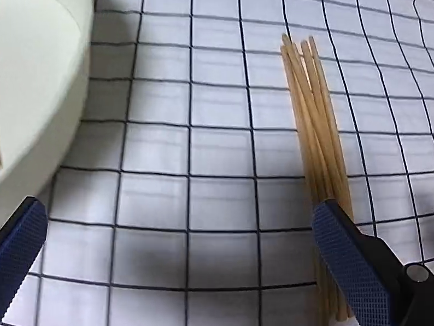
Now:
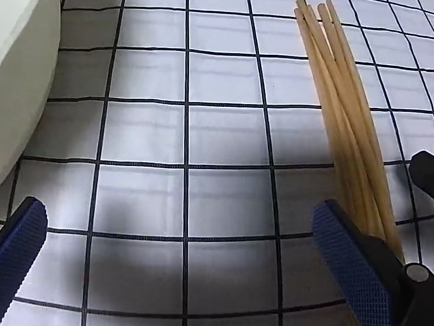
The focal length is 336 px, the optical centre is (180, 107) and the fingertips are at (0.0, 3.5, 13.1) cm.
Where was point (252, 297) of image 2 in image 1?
[238, 276]
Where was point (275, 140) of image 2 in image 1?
[258, 157]
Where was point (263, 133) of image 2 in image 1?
[250, 151]
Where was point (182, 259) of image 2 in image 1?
[185, 247]
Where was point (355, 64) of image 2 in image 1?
[329, 93]
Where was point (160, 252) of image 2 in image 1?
[168, 241]
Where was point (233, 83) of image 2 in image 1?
[227, 109]
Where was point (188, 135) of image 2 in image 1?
[191, 151]
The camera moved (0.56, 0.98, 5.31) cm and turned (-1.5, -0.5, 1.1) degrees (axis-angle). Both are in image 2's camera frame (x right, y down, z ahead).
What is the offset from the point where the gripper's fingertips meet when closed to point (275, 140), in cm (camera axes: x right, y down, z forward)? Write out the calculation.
In image 1: (258, 157)
Lens distortion: small
With the camera's turn undone = (258, 157) rotated by (1.5, 0.5, -1.1) degrees = (262, 147)
Parallax in x = 262 - 275 = -13 px
Pixels from centre = 262 - 180 = 82 px
Depth = (focal length × move right - pixels from centre × move ahead) / parallax = (336 × 0.56 - 82 × 5.31) / (-13) = (188.16 - 435.42) / (-13) = -247.26 / (-13) = 19.0 cm
Right of the camera ≈ 5.5 cm
Down from the camera ≈ 2.0 cm
From the fingertips = (right, down, depth) - fingertips = (5.5, 2.0, 19.0) - (0.0, 3.5, 13.1) = (5.5, -1.5, 5.9) cm
Between the fingers? no
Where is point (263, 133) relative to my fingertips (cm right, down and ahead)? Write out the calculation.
In image 1: (250, 151)
Lens distortion: small
With the camera's turn undone = (250, 151) rotated by (1.5, 0.5, -1.1) degrees = (254, 141)
Parallax in x = 254 - 263 = -9 px, too small to triangulate
Estimated depth ≈ 18.9 cm
Right of the camera = (x - centre x) × depth / focal length = (263 - 180) × 18.9 / 336 = 4.7 cm
Down from the camera = (y - centre y) × depth / focal length = (133 - 107) × 18.9 / 336 = 1.5 cm
From the fingertips = (right, down, depth) - fingertips = (4.7, 1.5, 18.9) - (0.0, 3.5, 13.1) = (4.7, -2.0, 5.8) cm
Between the fingers? no
